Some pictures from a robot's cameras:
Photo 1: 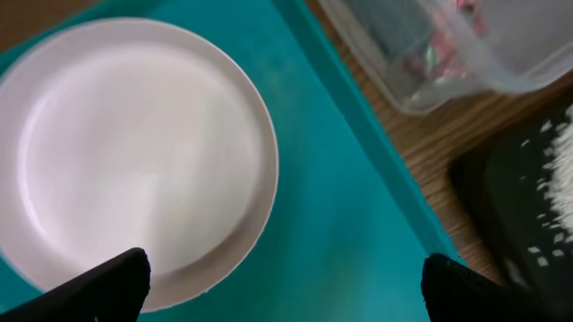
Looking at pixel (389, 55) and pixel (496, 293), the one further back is pixel (389, 55).
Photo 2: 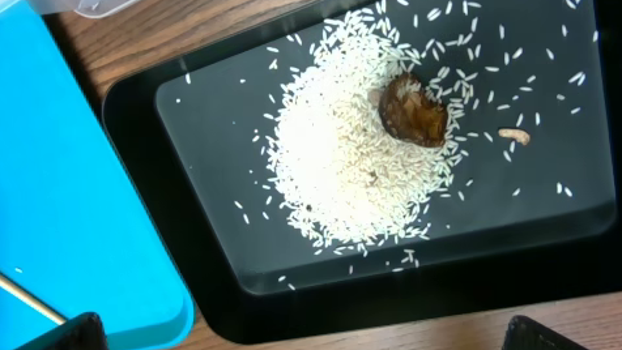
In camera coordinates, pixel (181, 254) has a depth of 28 centimetres.
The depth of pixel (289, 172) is 27 centimetres.
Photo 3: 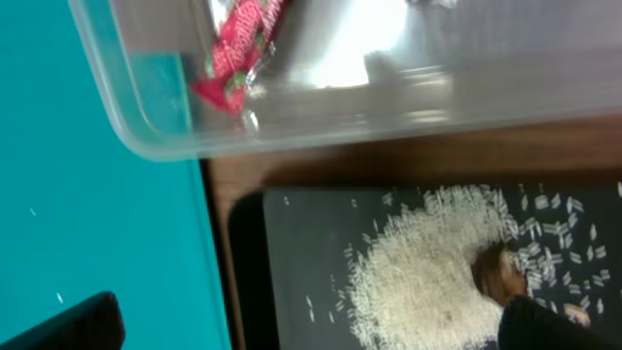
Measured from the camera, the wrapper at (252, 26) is 19 centimetres away.
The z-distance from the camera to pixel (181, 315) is 31 centimetres.
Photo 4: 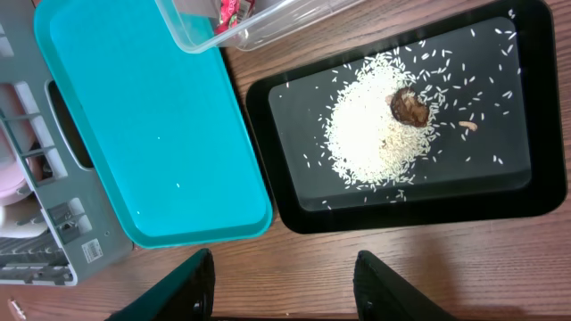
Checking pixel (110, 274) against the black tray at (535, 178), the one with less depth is the black tray at (535, 178).
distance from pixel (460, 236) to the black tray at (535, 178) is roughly 9 centimetres
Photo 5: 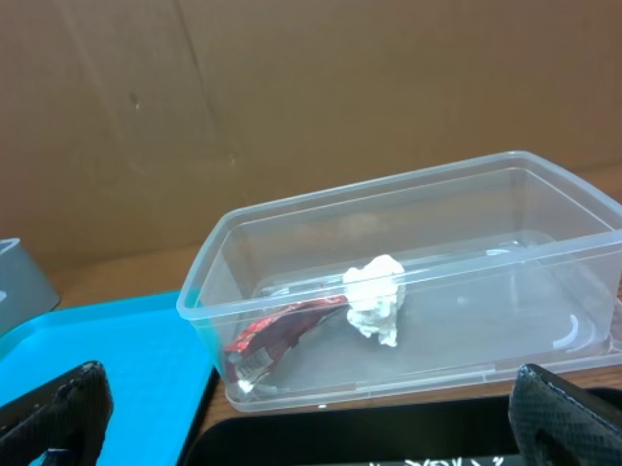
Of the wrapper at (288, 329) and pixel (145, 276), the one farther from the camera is pixel (145, 276).
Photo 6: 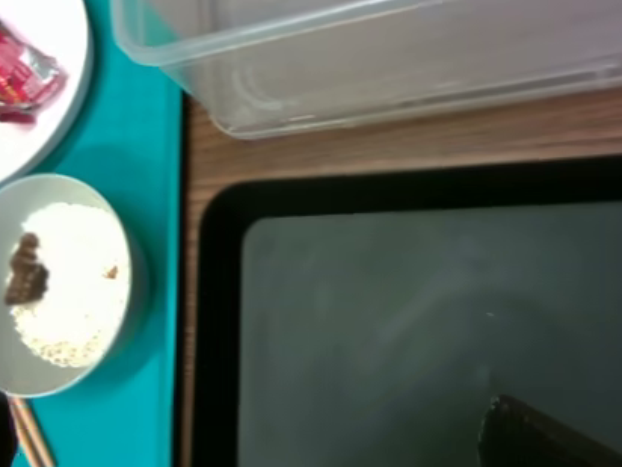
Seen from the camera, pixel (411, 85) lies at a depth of 27 centimetres.
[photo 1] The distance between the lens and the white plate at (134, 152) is 20 centimetres.
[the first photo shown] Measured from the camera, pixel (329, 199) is 21 centimetres away.
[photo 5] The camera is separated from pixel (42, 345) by 49 centimetres.
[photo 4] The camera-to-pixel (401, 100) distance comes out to 28 centimetres.
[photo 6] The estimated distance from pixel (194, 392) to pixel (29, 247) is 14 centimetres.
